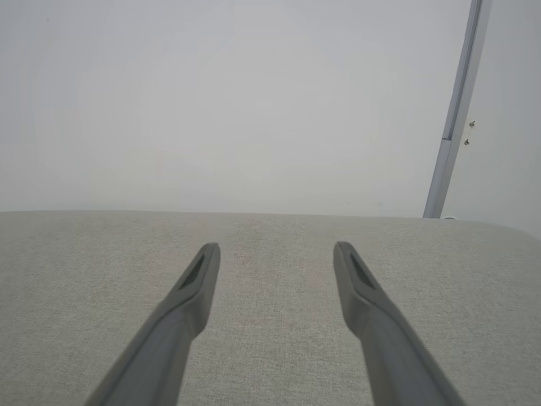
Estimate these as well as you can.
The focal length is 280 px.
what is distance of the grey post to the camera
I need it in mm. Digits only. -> 564
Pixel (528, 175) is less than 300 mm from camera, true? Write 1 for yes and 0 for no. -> 0
